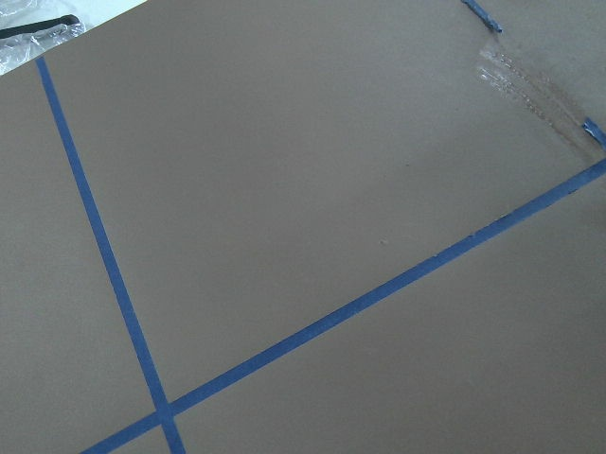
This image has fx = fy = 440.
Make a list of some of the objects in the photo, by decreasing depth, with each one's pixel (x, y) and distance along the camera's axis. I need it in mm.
blue tape: [197, 395], 329 mm
blue tape: [165, 415], 327 mm
blue tape: [119, 439], 325 mm

